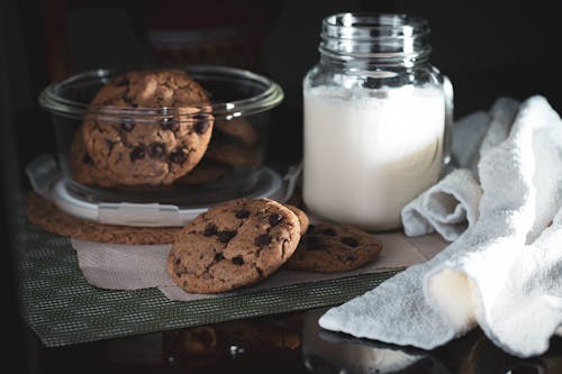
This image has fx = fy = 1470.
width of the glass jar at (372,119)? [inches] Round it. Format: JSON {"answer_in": 4}
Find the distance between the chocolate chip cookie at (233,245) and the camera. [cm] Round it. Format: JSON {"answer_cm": 85}
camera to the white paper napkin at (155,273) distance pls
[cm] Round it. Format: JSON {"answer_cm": 88}
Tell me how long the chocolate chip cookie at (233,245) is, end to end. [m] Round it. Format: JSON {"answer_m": 0.08}
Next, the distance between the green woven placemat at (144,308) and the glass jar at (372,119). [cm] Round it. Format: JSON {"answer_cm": 20}
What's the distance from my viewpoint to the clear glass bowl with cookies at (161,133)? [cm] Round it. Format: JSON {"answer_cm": 94}
